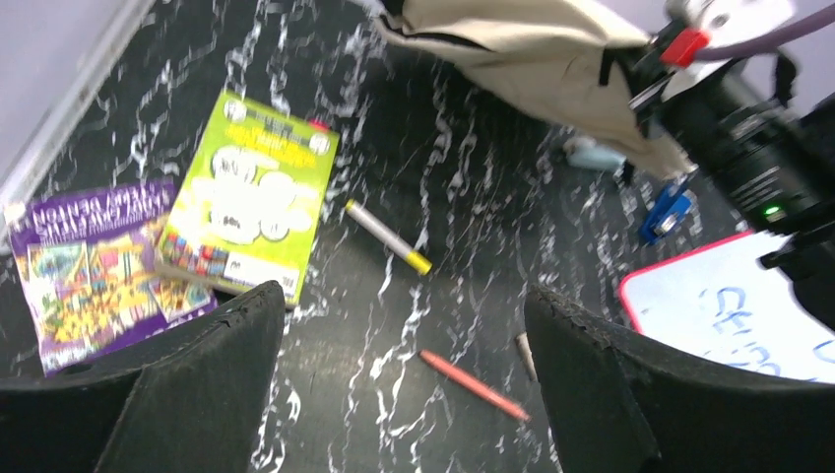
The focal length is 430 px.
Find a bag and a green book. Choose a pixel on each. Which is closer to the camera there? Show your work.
Bag: at (526, 46), depth ~ 35.8 cm
Green book: at (238, 232), depth ~ 40.2 cm
Comparison: 35.8 < 40.2
Closer: bag
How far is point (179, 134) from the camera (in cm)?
46.0
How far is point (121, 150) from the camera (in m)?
0.43
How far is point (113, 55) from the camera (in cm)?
46.8
